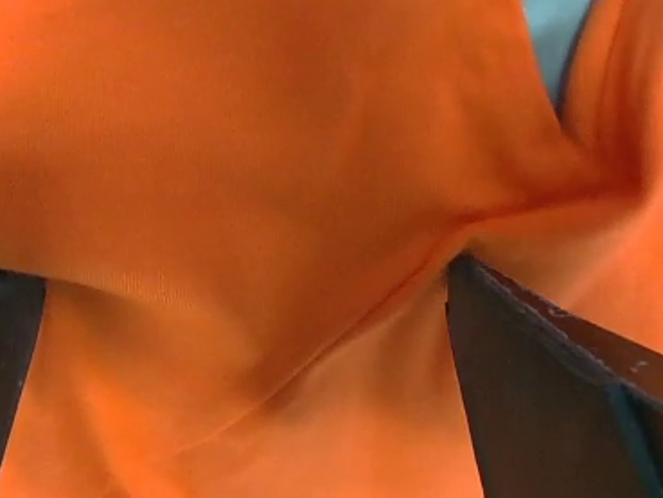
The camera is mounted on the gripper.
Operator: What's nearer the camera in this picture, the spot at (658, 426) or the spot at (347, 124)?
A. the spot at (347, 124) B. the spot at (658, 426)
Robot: B
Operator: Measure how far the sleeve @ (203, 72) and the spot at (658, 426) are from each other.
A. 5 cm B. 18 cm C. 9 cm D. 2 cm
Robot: C
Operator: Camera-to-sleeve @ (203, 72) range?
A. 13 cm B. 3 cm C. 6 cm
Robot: A
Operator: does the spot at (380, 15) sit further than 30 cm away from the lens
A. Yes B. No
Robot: B
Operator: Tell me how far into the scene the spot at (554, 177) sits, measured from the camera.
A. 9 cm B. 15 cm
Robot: B
